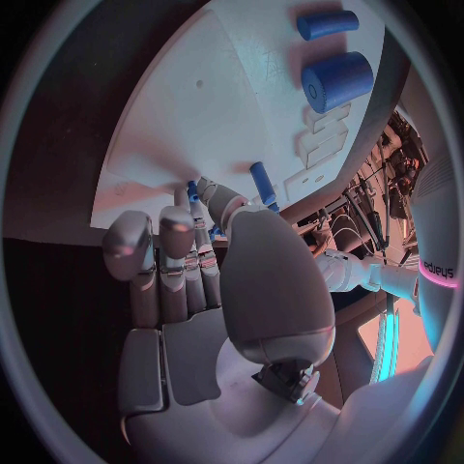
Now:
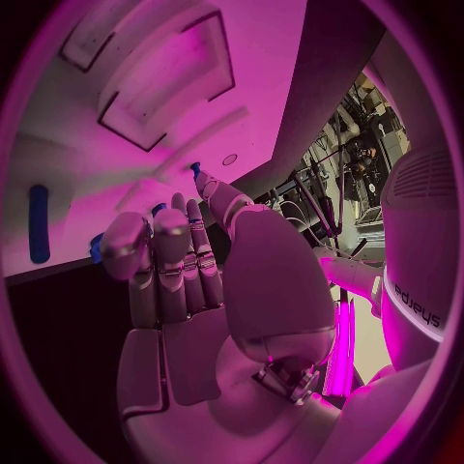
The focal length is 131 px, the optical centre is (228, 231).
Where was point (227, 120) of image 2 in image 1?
[327, 158]
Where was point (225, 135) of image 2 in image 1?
[324, 165]
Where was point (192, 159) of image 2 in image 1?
[306, 176]
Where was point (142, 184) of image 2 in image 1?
[278, 186]
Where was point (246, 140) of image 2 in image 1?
[329, 168]
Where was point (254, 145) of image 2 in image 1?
[331, 170]
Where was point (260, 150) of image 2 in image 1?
[332, 173]
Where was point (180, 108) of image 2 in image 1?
[323, 155]
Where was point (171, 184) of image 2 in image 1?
[289, 190]
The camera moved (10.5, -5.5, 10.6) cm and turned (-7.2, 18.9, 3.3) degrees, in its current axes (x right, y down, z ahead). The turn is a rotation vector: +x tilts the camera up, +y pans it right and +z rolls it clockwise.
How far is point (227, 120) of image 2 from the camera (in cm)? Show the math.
Same point in image 1: (327, 158)
Lens distortion: too large to triangulate
Depth ~ 10.3 cm
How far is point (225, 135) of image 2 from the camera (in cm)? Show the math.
Same point in image 1: (324, 165)
Lens distortion: too large to triangulate
Depth ~ 12.1 cm
